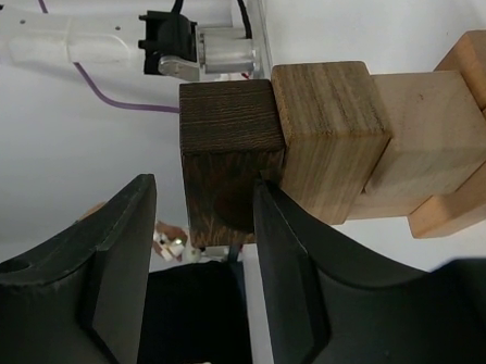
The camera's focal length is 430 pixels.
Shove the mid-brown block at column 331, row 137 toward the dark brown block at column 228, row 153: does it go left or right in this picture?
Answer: left
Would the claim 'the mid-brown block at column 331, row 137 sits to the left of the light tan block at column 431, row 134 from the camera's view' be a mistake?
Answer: no
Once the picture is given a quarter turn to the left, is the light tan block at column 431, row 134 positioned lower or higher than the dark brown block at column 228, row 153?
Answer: higher
